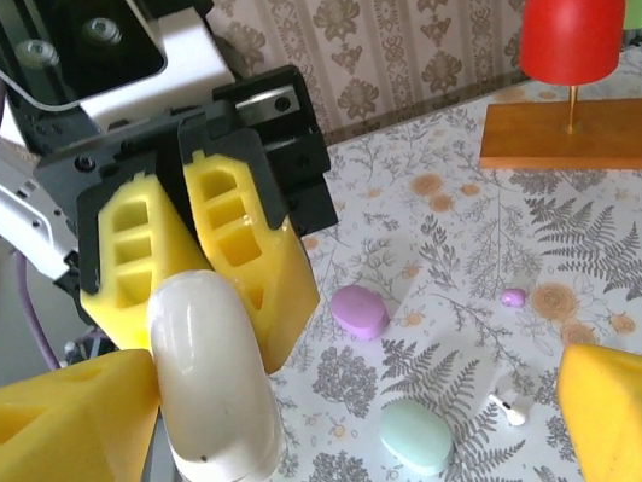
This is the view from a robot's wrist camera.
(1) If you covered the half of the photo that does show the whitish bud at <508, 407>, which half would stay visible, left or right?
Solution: Left
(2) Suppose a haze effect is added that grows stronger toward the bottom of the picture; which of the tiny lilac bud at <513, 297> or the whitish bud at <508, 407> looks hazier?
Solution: The whitish bud
